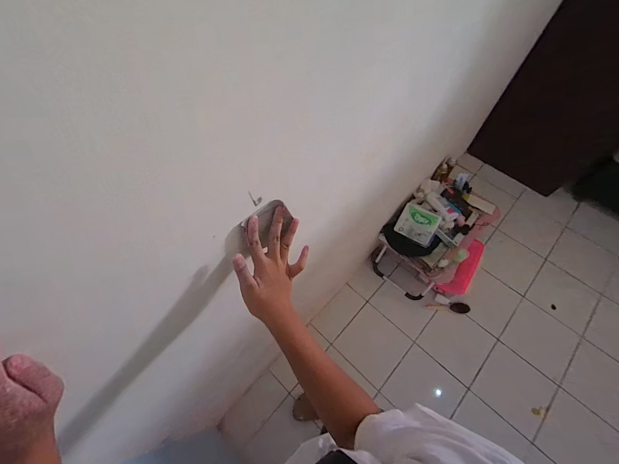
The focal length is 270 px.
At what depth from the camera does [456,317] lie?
1535 millimetres

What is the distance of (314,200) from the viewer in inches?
65.69

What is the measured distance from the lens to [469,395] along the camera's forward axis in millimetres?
1441

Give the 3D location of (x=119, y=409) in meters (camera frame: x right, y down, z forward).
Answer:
(-0.526, 0.493, 0.763)

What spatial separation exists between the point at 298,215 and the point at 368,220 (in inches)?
16.71

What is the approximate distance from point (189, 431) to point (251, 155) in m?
1.25

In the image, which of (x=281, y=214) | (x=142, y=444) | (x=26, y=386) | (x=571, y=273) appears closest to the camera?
(x=26, y=386)

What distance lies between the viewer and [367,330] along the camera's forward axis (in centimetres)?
166.1

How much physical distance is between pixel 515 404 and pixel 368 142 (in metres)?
1.58

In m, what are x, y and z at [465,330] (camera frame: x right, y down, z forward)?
(0.861, 0.543, 1.517)

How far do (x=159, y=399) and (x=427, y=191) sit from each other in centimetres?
138.3

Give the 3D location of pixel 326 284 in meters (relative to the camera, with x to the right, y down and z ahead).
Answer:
(0.103, 0.323, 1.706)

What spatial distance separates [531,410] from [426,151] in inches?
58.28

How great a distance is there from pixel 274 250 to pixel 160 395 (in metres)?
0.76

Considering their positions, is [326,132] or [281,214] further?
[326,132]

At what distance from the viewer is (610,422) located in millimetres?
1466

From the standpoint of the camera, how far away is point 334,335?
66.26 inches

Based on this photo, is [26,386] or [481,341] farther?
[481,341]

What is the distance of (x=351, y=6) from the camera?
1.36 m

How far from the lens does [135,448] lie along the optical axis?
2.558 ft

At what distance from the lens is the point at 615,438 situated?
1442 millimetres

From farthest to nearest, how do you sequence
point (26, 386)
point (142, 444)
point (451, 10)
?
point (451, 10) > point (142, 444) > point (26, 386)
